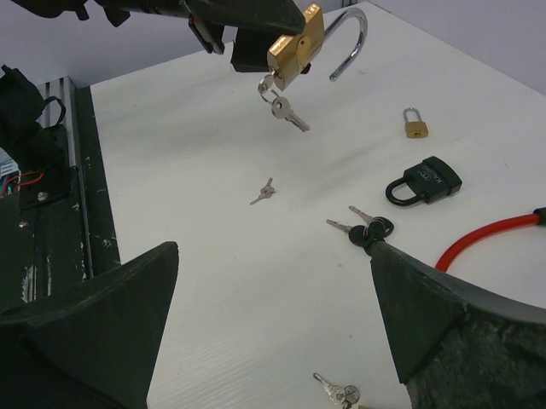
### What distance separates the small brass padlock at (415, 128) from the camera (inches)? Round it. Just the number.
20

### How much farther from the camera is pixel (32, 71) than pixel (430, 224) (inches)? Round it. Just the number.
12

### is pixel (147, 293) nearer to camera compared to pixel (237, 343)
(Y/N)
Y.

### How far is pixel (75, 197) located from the small brass padlock at (415, 128) (inches)? Round it. Just the number.
21

### Does pixel (177, 118) appear closer to the camera than pixel (75, 197) in this picture? (Y/N)
N.

### Pixel (356, 308) is less than 9 inches from camera, true? (Y/N)
N.

### What is the true 3D distance from pixel (430, 224) to pixel (237, 343) (inches)? Round it. Just the number.
10

